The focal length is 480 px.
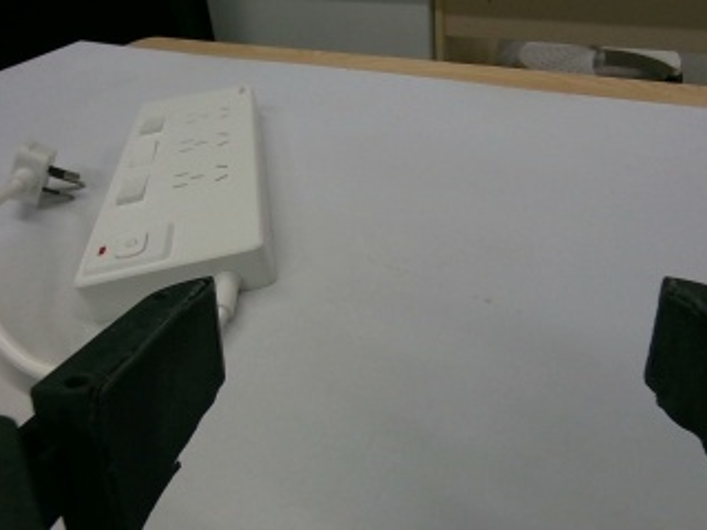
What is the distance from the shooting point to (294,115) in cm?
38.9

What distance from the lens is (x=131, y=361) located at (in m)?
0.069

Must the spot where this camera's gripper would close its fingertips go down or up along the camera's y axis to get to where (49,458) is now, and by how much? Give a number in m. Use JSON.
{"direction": "down", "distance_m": 0.017}

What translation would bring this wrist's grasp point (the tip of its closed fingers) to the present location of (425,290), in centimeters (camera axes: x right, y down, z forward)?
(1.6, 0.5, 11.1)

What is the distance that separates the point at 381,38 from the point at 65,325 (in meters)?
1.511

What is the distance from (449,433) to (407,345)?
0.043 meters

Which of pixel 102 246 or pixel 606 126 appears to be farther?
pixel 606 126

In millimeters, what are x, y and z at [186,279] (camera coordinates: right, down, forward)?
(-77, 7, 229)

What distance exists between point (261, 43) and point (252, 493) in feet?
6.062

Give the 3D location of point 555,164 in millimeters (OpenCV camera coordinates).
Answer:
(125, -62, 288)

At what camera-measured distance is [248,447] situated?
0.175 m

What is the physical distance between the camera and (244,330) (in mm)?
219

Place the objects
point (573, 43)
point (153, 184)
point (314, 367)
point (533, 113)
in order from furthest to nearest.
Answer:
point (573, 43), point (533, 113), point (153, 184), point (314, 367)

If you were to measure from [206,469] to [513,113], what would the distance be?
30.5 cm

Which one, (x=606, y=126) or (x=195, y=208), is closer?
(x=195, y=208)

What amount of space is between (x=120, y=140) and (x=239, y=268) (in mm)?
234

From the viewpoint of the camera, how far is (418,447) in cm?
16.5

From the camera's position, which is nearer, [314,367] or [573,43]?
[314,367]

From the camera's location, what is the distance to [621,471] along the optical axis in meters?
0.147

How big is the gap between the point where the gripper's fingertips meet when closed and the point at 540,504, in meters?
0.086

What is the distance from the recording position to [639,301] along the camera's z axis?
19.8 centimetres

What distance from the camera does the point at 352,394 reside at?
0.185 metres

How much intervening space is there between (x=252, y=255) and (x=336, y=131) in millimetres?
166

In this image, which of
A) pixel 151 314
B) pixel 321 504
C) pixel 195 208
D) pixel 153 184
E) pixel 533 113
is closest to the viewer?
pixel 151 314

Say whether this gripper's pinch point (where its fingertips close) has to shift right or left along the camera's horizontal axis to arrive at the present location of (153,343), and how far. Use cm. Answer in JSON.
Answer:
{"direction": "left", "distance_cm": 4.7}

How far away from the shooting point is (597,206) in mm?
252

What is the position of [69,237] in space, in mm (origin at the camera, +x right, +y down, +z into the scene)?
(-167, -16, 297)
